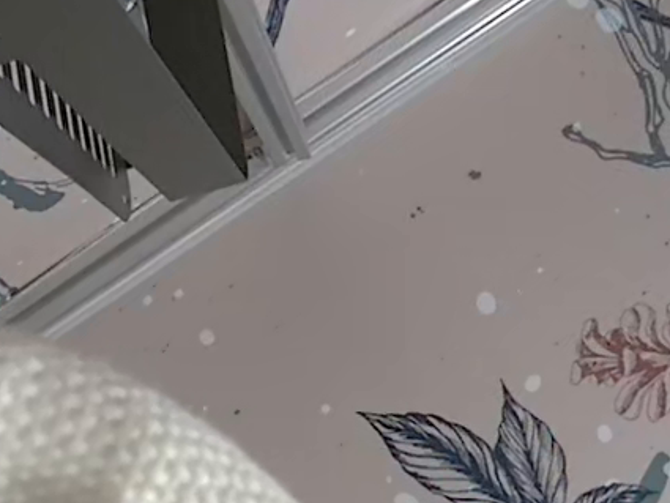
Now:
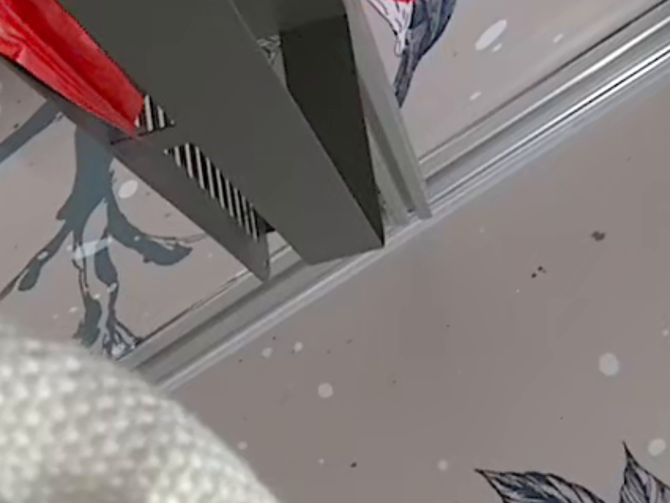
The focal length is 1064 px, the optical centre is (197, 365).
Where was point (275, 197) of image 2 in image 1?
[131, 133]
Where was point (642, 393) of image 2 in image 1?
[518, 330]
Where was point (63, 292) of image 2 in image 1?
out of view
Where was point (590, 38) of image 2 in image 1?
out of view
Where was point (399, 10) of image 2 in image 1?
out of view
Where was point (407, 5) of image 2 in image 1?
out of view
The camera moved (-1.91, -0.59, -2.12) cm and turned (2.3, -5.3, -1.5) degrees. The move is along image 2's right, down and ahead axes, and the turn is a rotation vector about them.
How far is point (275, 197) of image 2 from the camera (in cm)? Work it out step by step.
Match in image 1: (131, 133)
Lens distortion: small, but non-square pixels can throw off triangulation
Estimated depth ≈ 40.4 cm
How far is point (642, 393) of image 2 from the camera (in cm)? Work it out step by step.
Match in image 1: (518, 330)
Lens distortion: small
Without the rotation = (518, 330) rotated by (-2.3, 5.3, 1.5) degrees = (629, 382)
Parallax in x = 629 - 642 = -13 px
Pixels from centre = 629 - 197 = 432 px
Depth = (focal length × move right - pixels from centre × move ahead) / parallax = (1064 × (-1.91) - 432 × (-2.12)) / (-13) = (-2032.24 - (-915.84)) / (-13) = -1116.4 / (-13) = 85.9 cm
